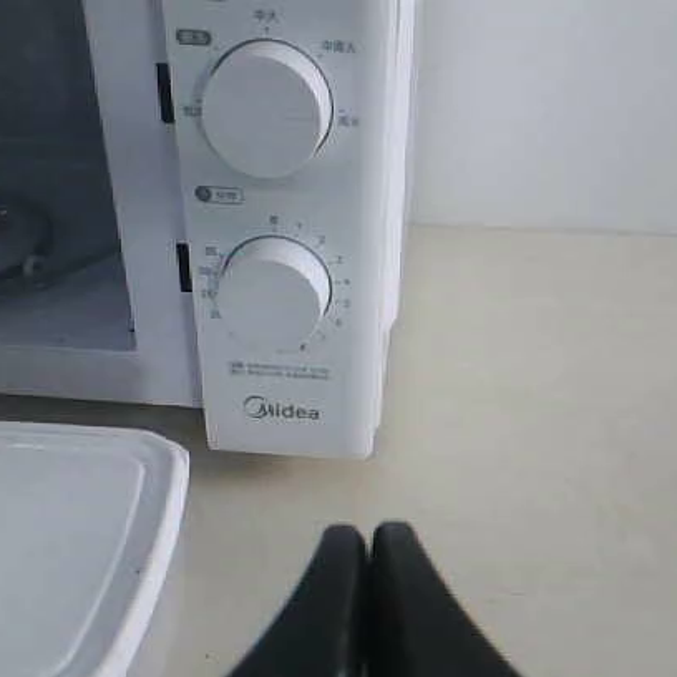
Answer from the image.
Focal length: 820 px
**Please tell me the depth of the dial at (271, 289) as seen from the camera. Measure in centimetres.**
32.5 cm

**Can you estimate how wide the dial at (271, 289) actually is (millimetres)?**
46 mm

